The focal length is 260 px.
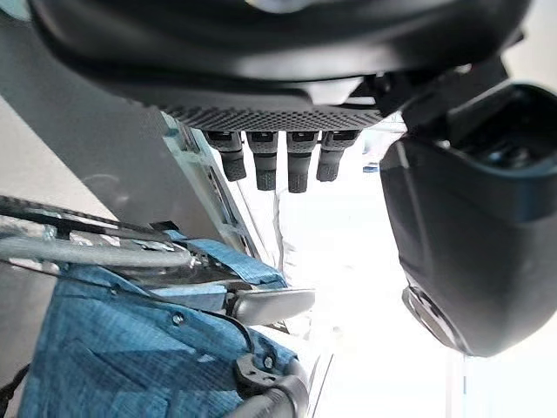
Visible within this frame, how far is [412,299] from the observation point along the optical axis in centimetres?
8.7

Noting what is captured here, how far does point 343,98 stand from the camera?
0.06 m

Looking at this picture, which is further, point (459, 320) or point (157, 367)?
point (157, 367)

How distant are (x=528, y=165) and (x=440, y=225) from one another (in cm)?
2.1

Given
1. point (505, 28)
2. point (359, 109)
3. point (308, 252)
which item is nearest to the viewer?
point (505, 28)

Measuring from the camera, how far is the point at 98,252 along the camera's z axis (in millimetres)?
369

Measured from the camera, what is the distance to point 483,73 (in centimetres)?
4.8

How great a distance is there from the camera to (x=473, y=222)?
57mm

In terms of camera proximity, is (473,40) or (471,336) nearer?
(473,40)

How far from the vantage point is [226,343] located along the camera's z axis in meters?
0.29

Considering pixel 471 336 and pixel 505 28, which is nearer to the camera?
pixel 505 28

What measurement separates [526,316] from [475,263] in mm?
18

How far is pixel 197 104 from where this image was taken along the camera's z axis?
0.06 meters

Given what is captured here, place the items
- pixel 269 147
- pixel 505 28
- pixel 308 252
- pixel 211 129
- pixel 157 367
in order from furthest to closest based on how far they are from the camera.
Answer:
1. pixel 308 252
2. pixel 157 367
3. pixel 269 147
4. pixel 211 129
5. pixel 505 28

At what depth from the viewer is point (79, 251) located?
1.157ft

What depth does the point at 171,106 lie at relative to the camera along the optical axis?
6.2 centimetres

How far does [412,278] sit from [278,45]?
0.233 feet

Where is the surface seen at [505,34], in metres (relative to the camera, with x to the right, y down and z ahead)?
(0.036, -0.030, 0.044)

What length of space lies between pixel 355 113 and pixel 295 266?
67.6cm

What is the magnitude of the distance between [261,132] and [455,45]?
0.10 m

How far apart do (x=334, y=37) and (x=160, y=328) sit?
35.7 centimetres

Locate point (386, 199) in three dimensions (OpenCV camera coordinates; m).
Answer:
(0.028, -0.004, 0.076)

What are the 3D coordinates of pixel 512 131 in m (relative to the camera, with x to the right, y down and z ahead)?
(0.042, -0.016, 0.050)
